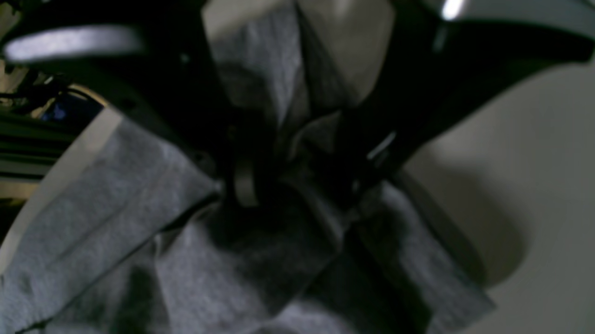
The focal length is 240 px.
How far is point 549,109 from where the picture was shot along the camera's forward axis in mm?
88

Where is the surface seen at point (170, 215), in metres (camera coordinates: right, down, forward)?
(-0.069, 0.028, 0.134)

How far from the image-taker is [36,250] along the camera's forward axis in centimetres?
15.6

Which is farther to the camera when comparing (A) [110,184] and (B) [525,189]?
(A) [110,184]

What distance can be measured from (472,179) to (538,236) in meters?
0.026

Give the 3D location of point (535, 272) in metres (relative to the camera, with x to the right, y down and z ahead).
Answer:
(0.079, 0.035, 0.081)

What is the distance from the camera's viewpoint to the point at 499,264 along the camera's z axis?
86mm

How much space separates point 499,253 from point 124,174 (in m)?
0.187

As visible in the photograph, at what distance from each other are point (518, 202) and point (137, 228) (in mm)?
174

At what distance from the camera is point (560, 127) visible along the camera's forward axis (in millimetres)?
86

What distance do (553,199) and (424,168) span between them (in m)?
0.040

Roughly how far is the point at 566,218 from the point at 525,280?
0.083 ft

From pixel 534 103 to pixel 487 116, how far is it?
0.016m

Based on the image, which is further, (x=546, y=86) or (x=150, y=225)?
(x=150, y=225)

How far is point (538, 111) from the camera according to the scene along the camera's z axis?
8.9cm

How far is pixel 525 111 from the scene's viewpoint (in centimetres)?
9.1

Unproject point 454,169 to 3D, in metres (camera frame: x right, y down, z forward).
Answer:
(0.061, 0.001, 0.096)

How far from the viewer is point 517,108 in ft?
0.303

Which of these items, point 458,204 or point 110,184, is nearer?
point 458,204

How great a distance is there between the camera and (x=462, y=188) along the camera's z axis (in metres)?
0.094

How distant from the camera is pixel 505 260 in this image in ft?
0.280
